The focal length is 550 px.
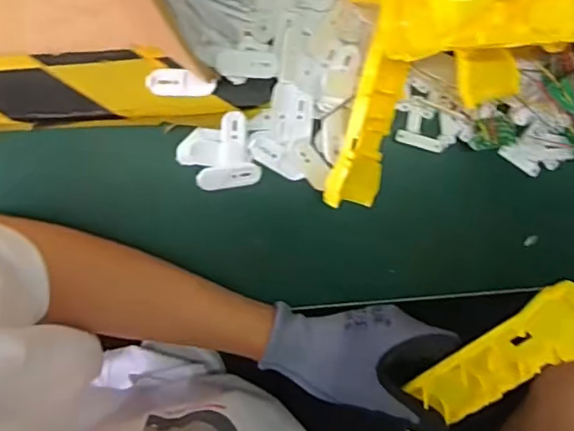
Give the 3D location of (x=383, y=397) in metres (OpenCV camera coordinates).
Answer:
(0.068, 0.126, 0.386)

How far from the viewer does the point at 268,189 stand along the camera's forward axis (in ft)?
2.17

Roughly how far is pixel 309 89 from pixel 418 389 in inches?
9.37

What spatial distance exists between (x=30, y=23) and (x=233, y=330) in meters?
0.28

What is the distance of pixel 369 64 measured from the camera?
397 millimetres

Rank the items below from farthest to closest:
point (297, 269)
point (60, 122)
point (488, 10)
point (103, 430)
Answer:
point (297, 269) → point (60, 122) → point (488, 10) → point (103, 430)

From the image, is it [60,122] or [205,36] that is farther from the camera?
[60,122]

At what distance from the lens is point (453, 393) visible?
40.0cm

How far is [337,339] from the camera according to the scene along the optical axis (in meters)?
0.41

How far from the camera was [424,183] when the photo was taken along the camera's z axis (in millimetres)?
635

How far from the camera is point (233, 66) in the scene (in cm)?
41.0

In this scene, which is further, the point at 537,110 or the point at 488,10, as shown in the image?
the point at 537,110

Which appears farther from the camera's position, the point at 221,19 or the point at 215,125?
the point at 215,125

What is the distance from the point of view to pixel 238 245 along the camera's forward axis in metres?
0.66

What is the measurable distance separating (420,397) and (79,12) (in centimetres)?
38.1

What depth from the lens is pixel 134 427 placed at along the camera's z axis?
1.121 feet

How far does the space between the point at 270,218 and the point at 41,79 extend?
1.050 ft

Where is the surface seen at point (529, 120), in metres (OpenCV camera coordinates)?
(0.199, -0.078, 0.452)

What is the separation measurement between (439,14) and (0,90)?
325 mm

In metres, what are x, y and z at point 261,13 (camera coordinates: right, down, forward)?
(-0.020, -0.152, 0.413)

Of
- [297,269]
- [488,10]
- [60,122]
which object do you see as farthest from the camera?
[297,269]

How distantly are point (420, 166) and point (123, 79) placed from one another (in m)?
0.35

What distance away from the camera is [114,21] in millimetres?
416
